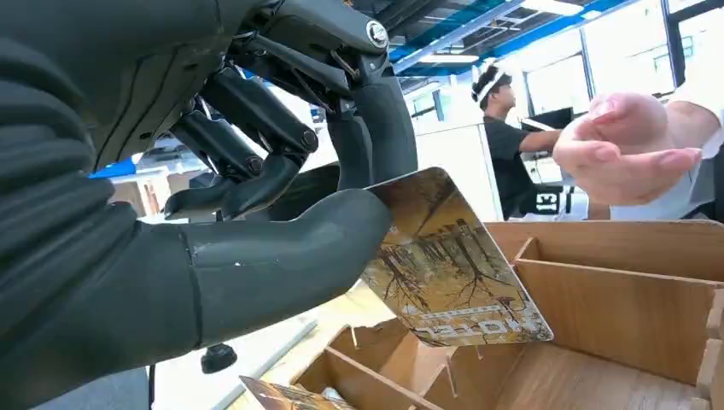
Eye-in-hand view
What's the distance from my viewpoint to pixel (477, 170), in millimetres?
652 mm.
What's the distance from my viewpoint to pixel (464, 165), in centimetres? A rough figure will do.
64 cm.
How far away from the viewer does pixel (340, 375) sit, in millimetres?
254 mm.
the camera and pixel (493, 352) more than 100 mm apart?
Yes.
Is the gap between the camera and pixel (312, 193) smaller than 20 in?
No.
